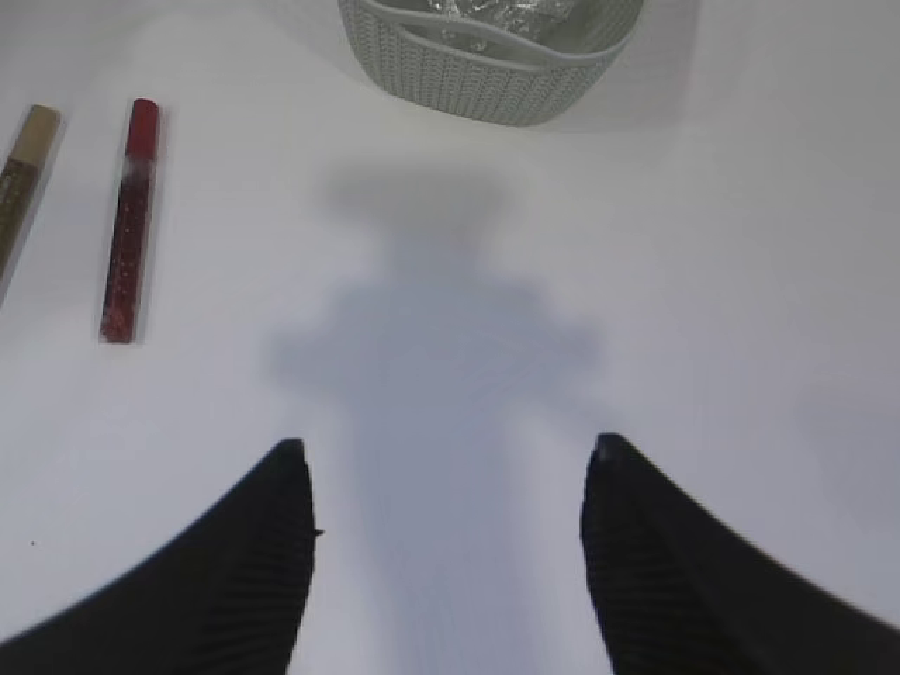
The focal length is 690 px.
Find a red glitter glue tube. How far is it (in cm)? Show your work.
Location: (135, 189)
Edge pixels: (116, 341), (148, 100)
Span in the image = sqrt((148 - 116)^2 + (341 - 100)^2) = 243 px
Physical span ≈ 13.0 cm
Distance from the camera = focal length * physical span / span in the image = 690 * 13.0 / 243 = 36.9 cm
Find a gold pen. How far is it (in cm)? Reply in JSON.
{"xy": [20, 176], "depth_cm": 35.0}
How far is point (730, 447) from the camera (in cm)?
37.4
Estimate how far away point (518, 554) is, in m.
0.35
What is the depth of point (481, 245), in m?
0.38
